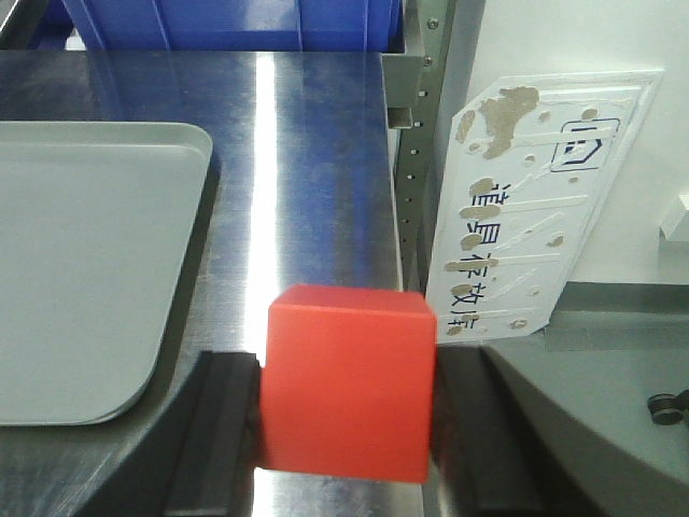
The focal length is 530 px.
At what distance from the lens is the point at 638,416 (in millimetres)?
1105

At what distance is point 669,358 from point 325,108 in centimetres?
109.9

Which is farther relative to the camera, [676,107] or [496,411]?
[676,107]

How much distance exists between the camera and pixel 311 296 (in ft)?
0.372

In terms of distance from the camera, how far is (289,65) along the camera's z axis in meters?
0.519

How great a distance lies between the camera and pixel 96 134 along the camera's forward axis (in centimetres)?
41.9

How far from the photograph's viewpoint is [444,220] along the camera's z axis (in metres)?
0.952

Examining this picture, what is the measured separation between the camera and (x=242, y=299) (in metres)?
0.331

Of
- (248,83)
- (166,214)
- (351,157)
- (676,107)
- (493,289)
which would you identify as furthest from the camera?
(493,289)

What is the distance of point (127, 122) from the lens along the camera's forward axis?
0.416 meters

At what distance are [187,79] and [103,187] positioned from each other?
16.0cm

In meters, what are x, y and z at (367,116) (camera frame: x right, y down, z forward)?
(0.022, -0.107, 0.463)

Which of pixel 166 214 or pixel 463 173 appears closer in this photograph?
pixel 166 214

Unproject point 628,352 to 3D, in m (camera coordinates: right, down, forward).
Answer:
(0.641, 0.255, 1.203)

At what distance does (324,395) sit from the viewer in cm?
10.5

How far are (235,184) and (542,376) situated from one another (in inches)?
39.14

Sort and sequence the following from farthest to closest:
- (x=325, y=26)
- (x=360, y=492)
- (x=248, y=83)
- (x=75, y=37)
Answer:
(x=75, y=37)
(x=325, y=26)
(x=248, y=83)
(x=360, y=492)

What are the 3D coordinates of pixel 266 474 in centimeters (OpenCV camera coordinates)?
(-3.8, 11.8, 26.8)

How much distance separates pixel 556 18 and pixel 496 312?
0.631m

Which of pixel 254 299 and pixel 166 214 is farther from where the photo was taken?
pixel 166 214

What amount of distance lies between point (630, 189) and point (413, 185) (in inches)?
16.68

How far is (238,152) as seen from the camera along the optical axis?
16.85 inches

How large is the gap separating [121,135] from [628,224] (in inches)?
37.39
